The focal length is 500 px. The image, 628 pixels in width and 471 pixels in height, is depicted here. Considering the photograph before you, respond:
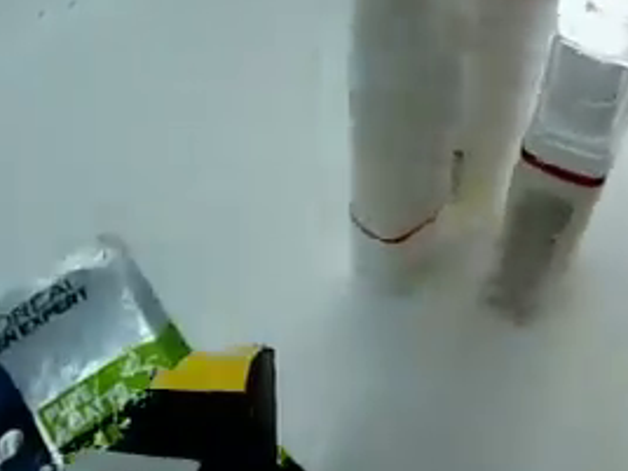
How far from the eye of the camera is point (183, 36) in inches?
13.92

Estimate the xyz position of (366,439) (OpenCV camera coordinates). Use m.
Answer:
(0.014, 0.072, 0.166)

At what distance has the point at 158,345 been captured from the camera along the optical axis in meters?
0.192

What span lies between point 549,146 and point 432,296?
91 millimetres

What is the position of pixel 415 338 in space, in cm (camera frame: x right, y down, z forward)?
(3.8, 4.1, 19.0)

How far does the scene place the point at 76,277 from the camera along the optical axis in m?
0.213

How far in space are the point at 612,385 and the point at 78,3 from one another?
1.675ft

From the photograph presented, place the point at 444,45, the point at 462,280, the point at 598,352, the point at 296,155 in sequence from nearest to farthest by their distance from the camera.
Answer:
the point at 444,45
the point at 598,352
the point at 462,280
the point at 296,155

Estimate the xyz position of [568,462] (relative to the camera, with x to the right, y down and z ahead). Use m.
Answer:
(0.082, 0.086, 0.149)

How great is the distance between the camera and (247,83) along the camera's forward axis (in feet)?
1.010

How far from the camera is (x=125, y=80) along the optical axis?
1.039 ft

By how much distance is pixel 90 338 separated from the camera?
0.193 meters

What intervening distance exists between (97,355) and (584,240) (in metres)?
0.227

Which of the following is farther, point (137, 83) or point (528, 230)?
point (137, 83)

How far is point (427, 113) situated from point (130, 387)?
15.0 centimetres

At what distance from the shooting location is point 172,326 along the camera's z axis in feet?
0.649

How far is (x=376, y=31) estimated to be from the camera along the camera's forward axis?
118 millimetres

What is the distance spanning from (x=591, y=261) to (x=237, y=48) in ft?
0.891

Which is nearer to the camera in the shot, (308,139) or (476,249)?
(476,249)

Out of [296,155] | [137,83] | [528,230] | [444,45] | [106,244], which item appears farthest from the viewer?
[137,83]

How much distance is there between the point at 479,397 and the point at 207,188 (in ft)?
0.520

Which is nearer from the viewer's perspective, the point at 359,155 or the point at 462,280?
the point at 359,155

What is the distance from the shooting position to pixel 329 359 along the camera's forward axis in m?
0.186
